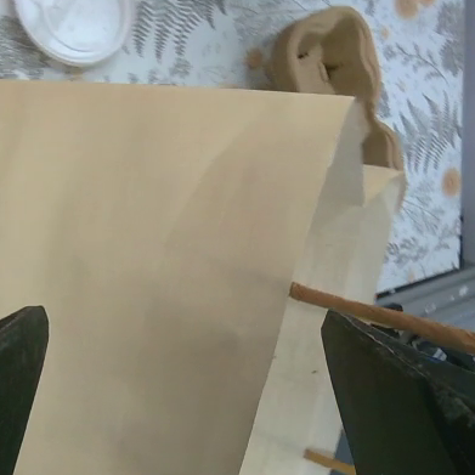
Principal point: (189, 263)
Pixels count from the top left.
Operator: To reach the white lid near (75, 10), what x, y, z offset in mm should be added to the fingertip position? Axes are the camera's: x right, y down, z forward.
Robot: (-88, -215, 220)
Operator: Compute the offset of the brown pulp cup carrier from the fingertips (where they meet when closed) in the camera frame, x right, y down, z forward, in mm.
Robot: (135, -224, 320)
